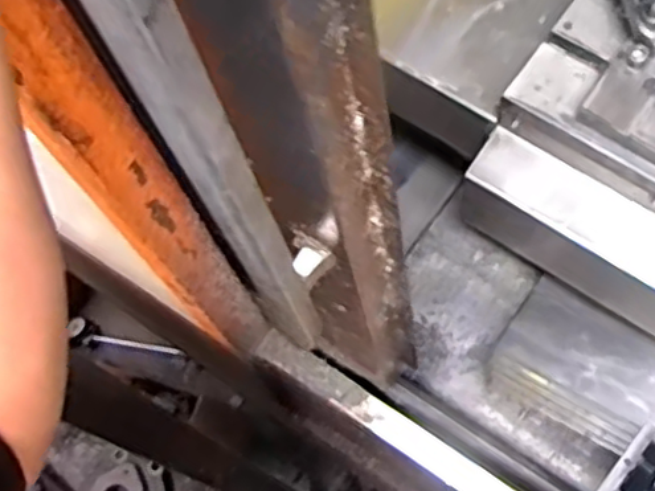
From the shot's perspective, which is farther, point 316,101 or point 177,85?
point 316,101

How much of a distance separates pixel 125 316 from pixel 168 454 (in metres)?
0.897

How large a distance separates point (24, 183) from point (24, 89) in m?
0.219

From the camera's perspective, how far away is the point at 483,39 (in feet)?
3.310

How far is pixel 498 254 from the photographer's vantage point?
125.9 cm

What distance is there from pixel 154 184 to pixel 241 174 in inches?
8.91

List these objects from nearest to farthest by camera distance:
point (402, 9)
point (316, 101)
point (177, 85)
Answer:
point (177, 85), point (316, 101), point (402, 9)

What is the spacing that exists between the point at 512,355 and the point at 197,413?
0.583 m

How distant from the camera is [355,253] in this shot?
64.3 centimetres

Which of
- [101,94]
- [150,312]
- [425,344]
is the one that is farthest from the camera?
[150,312]

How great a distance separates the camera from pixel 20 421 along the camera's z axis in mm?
346

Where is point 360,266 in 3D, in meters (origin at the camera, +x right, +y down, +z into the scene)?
(0.028, 0.018, 0.674)

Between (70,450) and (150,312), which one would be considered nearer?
(70,450)

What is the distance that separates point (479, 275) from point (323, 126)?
794mm

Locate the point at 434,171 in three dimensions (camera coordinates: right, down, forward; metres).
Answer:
(0.180, -0.122, 1.349)

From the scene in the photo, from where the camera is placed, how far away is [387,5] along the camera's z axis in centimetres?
104.1

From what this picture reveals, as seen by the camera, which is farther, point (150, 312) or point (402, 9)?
point (150, 312)

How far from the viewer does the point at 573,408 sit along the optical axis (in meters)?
1.021

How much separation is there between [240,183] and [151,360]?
4.237 feet

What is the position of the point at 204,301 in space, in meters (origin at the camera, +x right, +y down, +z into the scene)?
(-0.127, 0.060, 0.857)

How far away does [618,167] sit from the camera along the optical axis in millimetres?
876

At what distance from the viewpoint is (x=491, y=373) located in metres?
1.097

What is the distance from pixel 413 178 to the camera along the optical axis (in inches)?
53.75
